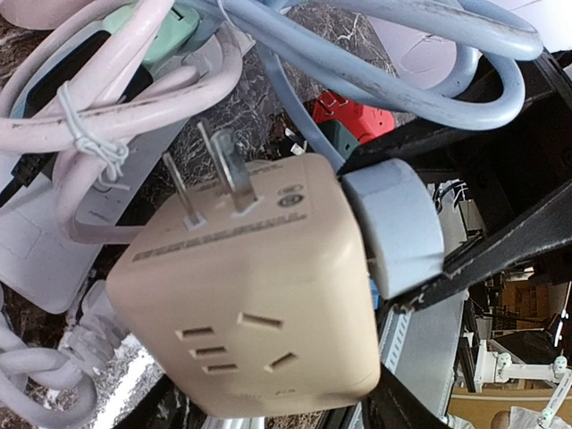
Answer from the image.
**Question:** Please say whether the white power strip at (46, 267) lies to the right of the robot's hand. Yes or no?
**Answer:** no

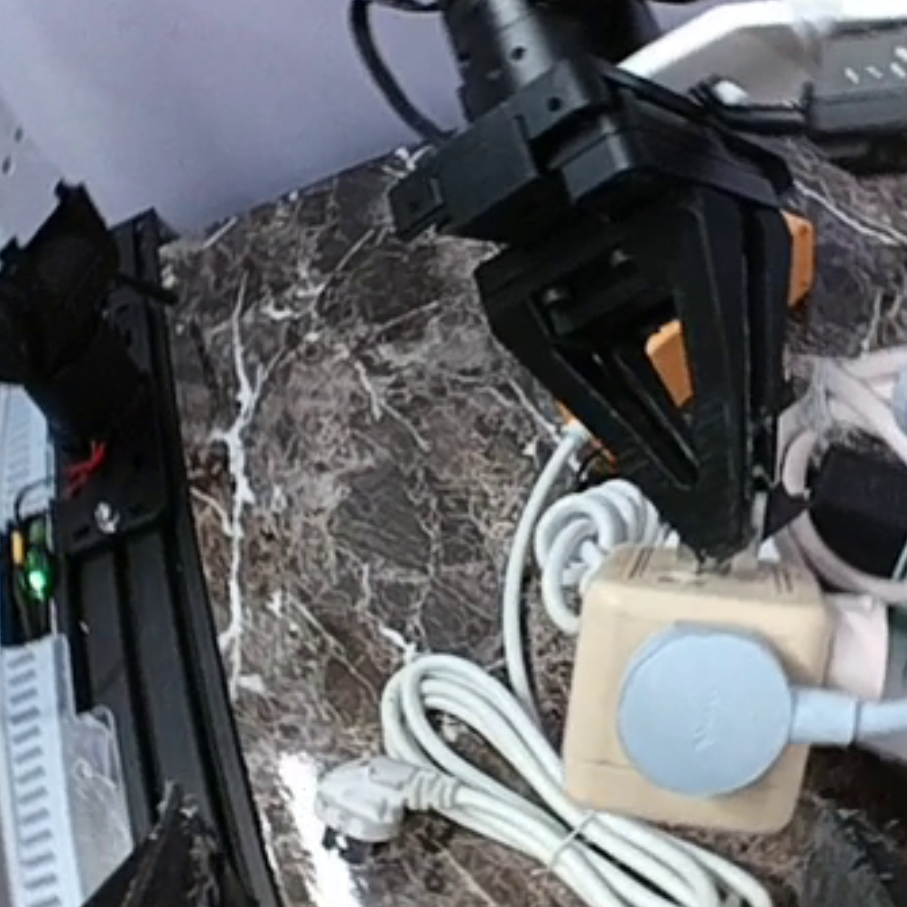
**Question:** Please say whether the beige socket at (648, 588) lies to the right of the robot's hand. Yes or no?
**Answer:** yes

